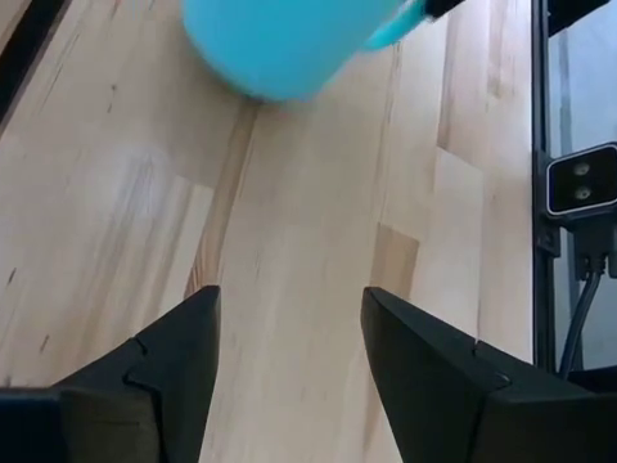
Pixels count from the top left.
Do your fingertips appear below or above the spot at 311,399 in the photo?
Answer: Above.
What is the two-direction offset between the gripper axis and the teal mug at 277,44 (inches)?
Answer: 0.2 inches to the left, 2.8 inches up.
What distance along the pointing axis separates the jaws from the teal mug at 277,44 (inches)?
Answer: 3.3 inches.
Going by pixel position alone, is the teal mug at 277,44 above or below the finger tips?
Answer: Above.
